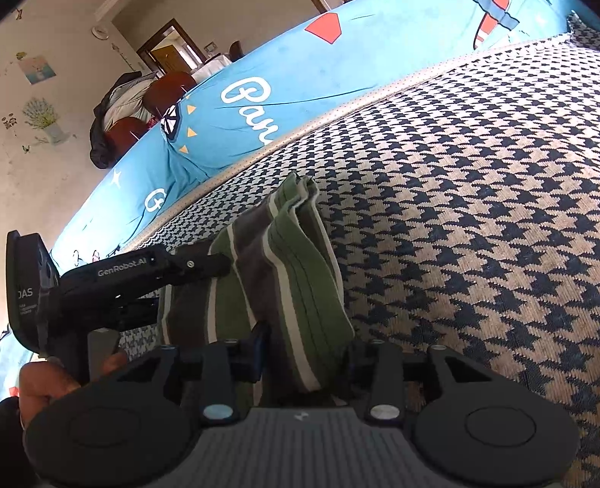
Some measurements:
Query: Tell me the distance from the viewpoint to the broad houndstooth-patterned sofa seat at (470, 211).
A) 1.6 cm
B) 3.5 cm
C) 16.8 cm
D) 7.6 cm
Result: C)
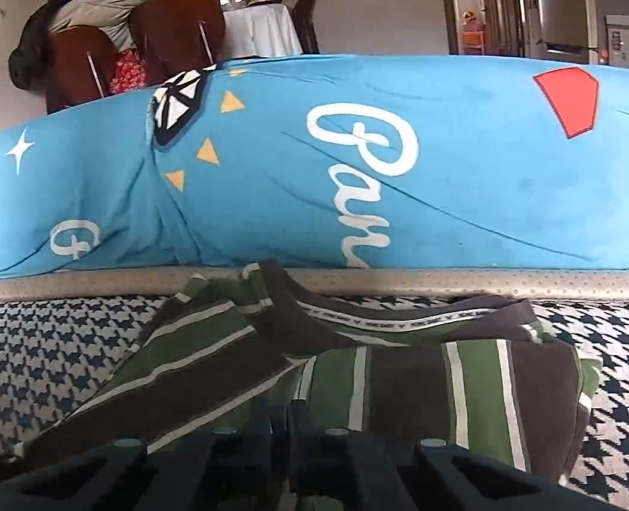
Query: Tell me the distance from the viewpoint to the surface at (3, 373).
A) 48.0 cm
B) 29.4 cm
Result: B)
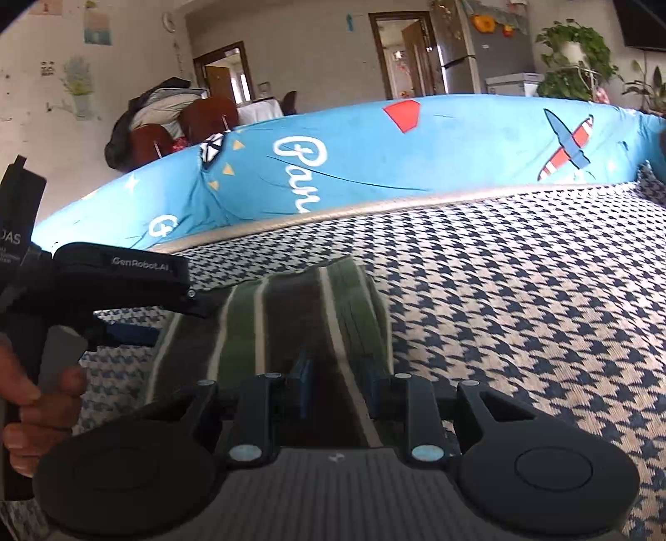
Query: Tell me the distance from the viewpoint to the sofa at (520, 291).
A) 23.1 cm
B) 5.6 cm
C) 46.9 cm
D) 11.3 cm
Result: A)
